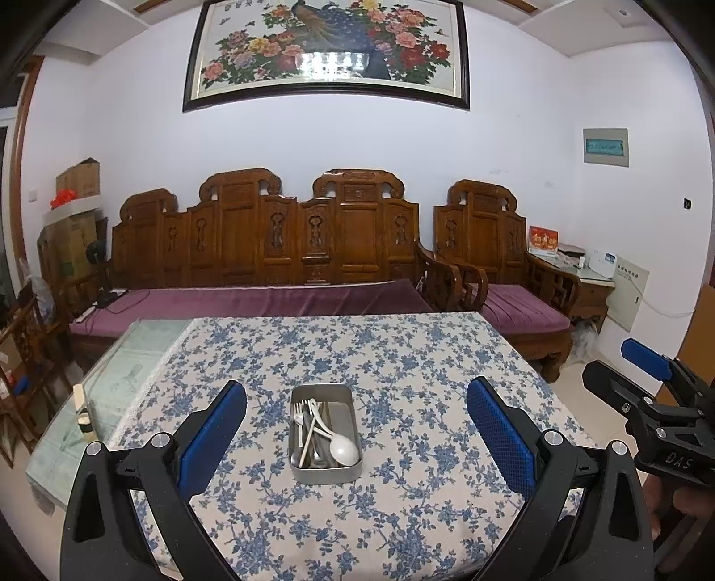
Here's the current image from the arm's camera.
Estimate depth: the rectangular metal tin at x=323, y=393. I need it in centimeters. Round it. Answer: The rectangular metal tin at x=323, y=393 sits about 56 centimeters away.
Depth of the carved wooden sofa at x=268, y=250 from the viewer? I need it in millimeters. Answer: Around 1494 millimeters.
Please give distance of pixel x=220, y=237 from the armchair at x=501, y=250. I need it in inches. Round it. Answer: Approximately 69 inches.
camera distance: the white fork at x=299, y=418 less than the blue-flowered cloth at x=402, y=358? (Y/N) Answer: Y
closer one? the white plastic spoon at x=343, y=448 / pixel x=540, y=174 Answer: The white plastic spoon at x=343, y=448 is nearer.
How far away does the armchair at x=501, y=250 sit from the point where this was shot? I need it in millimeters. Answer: Roughly 1610 millimeters.
